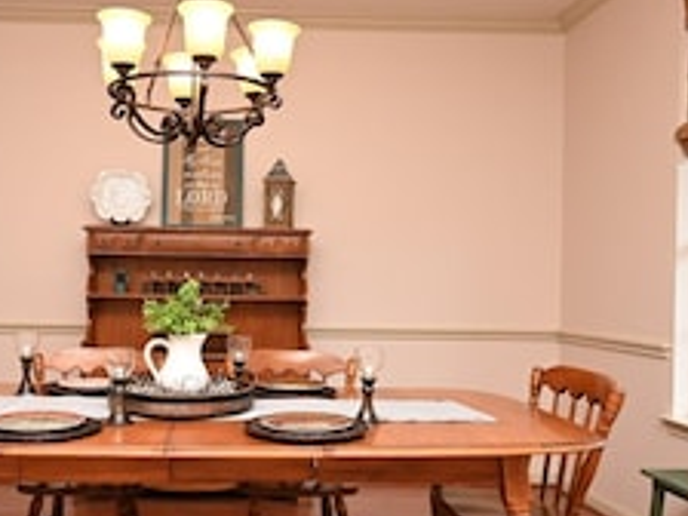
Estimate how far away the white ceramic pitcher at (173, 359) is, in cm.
255.3
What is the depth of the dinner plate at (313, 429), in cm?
216.6
